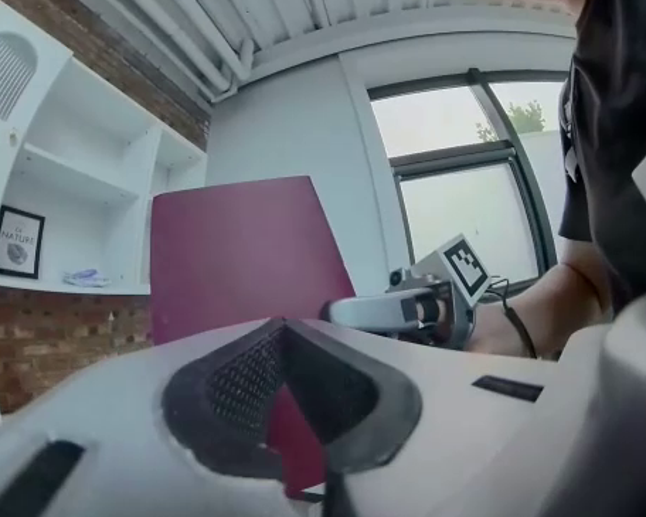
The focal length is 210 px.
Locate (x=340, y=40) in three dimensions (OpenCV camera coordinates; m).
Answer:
(0.185, -1.372, 0.953)

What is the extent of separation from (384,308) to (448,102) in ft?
5.925

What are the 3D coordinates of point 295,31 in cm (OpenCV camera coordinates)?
(-11.9, -156.1, 97.5)

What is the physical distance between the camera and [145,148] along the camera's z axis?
0.551 meters

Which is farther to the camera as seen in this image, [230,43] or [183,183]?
[230,43]

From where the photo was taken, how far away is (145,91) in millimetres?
679

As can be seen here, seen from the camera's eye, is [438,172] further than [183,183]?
Yes

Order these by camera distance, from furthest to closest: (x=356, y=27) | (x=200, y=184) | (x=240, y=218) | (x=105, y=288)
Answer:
(x=356, y=27)
(x=200, y=184)
(x=105, y=288)
(x=240, y=218)

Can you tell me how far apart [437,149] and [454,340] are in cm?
140.2

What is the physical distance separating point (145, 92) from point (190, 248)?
1.312 meters

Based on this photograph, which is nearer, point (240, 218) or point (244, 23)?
point (240, 218)

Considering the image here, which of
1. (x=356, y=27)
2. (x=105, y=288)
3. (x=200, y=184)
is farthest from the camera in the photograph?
(x=356, y=27)

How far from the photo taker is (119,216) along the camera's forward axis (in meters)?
0.539

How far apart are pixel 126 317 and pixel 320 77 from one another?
176.4 centimetres

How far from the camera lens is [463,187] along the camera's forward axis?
119.2 cm

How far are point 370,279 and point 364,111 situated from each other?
2.965 feet

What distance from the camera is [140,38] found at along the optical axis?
534mm

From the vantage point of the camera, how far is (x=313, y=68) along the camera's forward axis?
112.5cm

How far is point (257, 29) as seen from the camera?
89.0 centimetres

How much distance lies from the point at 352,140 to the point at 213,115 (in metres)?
1.140

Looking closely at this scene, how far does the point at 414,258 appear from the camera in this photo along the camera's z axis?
1.237 m

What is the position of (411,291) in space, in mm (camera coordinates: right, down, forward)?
(77, 30, 190)

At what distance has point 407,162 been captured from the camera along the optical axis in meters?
1.226
